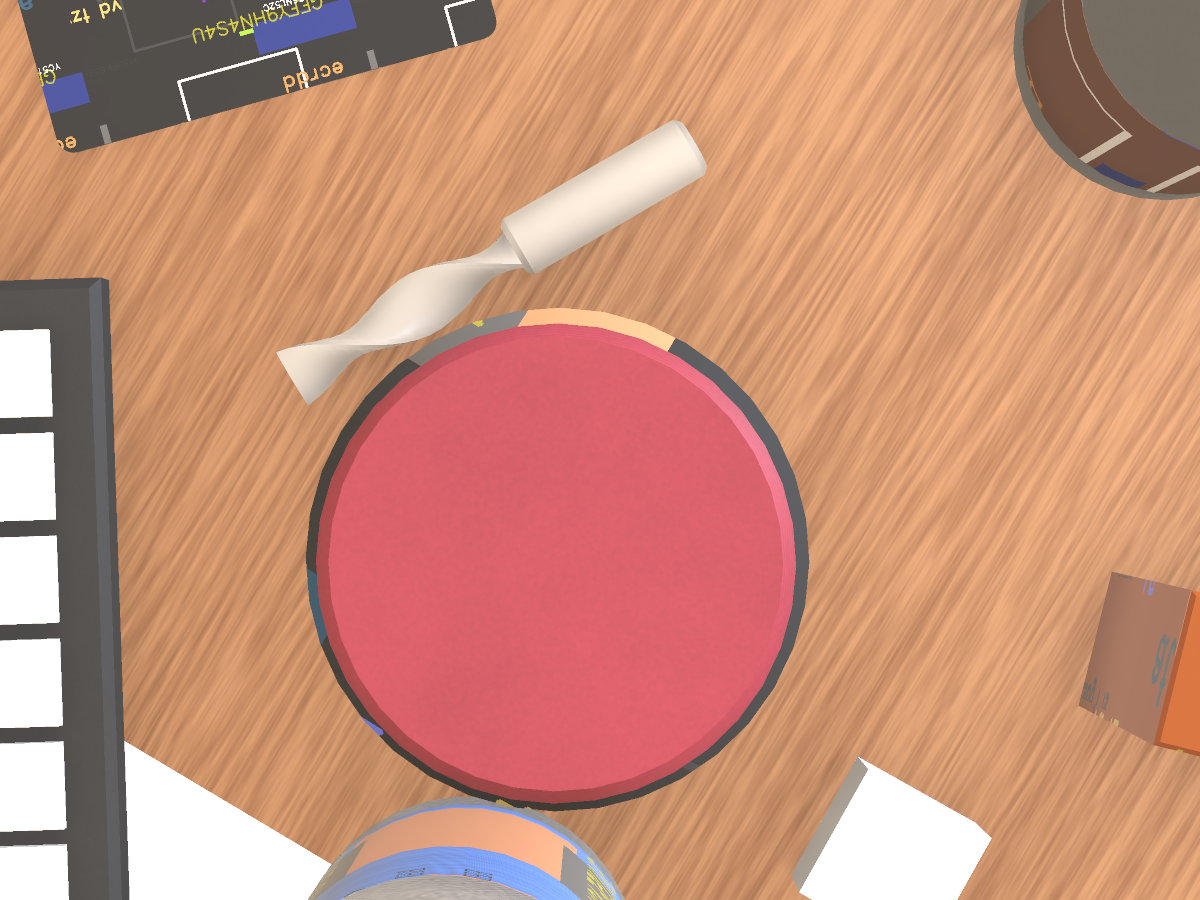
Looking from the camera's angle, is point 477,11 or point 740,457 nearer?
point 740,457

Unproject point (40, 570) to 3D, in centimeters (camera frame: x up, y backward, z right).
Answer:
(-2.2, -61.8, -10.3)

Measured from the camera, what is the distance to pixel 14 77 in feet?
2.085

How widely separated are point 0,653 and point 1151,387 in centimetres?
22.1

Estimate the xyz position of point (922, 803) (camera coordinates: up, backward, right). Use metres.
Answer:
(-0.064, -0.610, 0.058)

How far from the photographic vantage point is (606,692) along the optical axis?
1.624 feet

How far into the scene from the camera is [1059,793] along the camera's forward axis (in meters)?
0.635

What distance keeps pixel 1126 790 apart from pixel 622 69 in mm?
166

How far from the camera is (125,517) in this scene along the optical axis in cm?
63.5

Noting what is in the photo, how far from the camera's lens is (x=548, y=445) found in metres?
0.495

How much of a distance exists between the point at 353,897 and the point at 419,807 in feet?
0.387

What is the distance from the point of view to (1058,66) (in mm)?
584

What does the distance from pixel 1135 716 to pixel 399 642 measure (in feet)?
0.472

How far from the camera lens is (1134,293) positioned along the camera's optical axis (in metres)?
0.636

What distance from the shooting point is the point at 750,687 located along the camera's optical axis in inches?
19.51

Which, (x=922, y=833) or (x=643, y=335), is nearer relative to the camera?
(x=643, y=335)

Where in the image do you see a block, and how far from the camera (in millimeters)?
(888, 844), 610 millimeters
